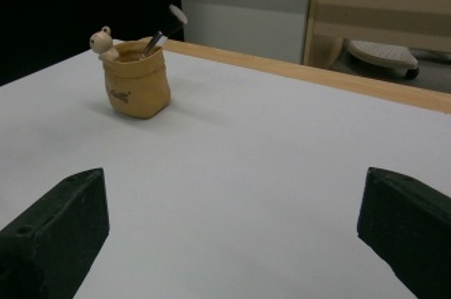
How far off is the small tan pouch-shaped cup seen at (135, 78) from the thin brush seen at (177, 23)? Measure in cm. 7.9 centimetres
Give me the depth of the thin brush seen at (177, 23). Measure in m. 0.337 metres
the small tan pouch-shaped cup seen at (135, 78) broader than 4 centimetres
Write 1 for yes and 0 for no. 1
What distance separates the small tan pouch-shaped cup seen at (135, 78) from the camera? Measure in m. 0.348 metres
